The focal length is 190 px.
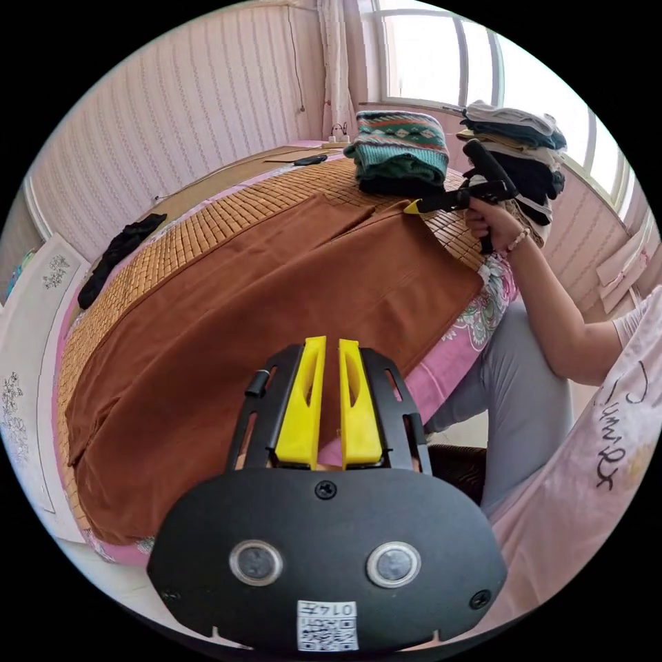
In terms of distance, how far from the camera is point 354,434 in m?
0.068

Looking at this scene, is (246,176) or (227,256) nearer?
(227,256)

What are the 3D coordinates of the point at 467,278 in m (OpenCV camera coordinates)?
(0.222, -0.099, 0.276)

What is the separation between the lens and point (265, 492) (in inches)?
1.69

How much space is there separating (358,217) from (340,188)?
230 mm

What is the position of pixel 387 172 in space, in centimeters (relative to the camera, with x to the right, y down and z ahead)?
(13.7, -43.1, 38.9)

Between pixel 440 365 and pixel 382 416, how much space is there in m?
0.192

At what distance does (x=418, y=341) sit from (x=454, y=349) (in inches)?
2.38

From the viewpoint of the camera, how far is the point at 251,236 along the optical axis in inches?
15.40

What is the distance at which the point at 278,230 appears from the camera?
38.7 centimetres

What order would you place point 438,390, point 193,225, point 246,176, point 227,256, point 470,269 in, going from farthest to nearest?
point 246,176 → point 193,225 → point 227,256 → point 470,269 → point 438,390

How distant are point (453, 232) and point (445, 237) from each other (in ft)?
0.129

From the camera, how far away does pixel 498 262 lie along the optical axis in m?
0.315

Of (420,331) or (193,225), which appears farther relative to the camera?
(193,225)

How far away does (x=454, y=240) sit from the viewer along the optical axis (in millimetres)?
342

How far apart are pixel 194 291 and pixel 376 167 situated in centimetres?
51.5

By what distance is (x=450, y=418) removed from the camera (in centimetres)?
46.7

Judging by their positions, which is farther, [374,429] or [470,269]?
[470,269]

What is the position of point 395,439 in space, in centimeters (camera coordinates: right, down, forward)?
(2.2, 3.8, 6.5)

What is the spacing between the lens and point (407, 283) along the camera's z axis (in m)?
0.273

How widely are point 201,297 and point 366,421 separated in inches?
14.27

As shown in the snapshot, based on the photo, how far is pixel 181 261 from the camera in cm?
38.9

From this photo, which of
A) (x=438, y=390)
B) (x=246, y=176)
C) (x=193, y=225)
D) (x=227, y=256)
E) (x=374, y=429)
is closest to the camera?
(x=374, y=429)
